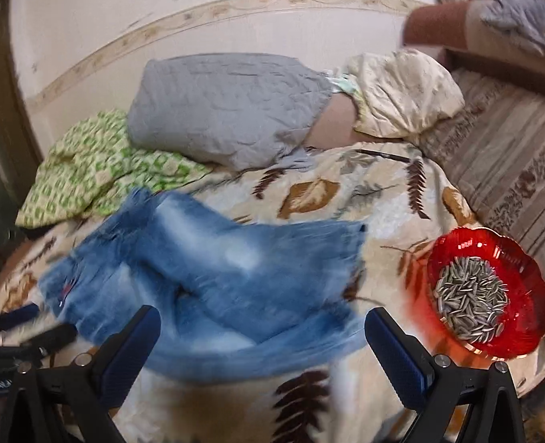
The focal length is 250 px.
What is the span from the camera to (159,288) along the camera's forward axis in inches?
12.25

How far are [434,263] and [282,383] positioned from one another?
0.235m

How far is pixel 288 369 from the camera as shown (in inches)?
7.34

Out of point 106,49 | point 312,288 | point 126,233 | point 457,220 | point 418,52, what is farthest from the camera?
point 106,49

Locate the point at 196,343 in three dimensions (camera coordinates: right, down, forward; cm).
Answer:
(-8.6, 13.8, 24.7)

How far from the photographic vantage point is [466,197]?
1.289 ft

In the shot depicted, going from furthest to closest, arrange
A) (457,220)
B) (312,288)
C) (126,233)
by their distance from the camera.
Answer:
(126,233), (457,220), (312,288)

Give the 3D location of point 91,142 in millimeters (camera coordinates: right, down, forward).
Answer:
(-592, -274, 624)

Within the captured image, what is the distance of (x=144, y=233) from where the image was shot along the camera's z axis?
0.329m

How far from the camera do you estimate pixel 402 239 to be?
353mm

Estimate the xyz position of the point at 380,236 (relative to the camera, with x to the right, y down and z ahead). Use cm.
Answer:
(17.3, 2.3, 36.7)

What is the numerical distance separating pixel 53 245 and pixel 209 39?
907 mm

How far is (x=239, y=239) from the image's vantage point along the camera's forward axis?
1.231ft

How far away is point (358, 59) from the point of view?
681 mm

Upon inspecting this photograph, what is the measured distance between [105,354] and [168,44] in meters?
1.094

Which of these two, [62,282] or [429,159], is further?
[429,159]

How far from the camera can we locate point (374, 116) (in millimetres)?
637

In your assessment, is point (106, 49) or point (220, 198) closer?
point (220, 198)

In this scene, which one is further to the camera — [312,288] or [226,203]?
[226,203]

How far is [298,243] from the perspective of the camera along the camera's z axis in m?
0.300

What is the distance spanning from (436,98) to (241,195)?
588 millimetres

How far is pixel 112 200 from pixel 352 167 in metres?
0.631

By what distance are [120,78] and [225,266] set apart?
3.396 feet
